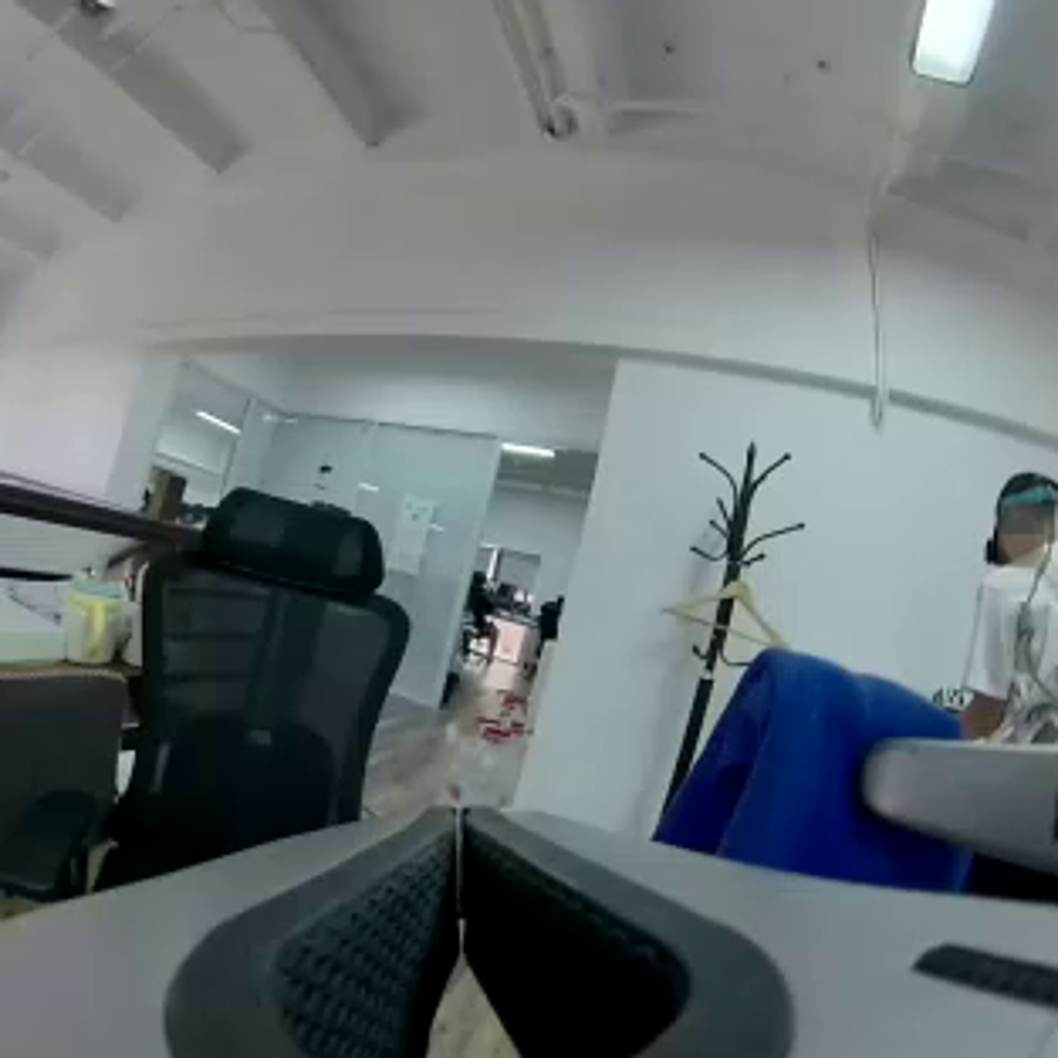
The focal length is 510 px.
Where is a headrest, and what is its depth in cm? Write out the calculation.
Location: (261, 535)
Edge pixels: (208, 524), (380, 561)
Size in pixels = sqrt((380 - 208)^2 + (561 - 524)^2) = 176 px
True size: about 33.7 cm
Depth = focal length * true size / size in pixels = 510 * 33.7 / 176 = 97.7 cm
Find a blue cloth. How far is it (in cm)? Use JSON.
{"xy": [772, 789], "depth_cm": 13.4}
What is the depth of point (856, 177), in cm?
160.1
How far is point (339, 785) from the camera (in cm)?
95.9
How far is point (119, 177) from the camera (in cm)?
319.3
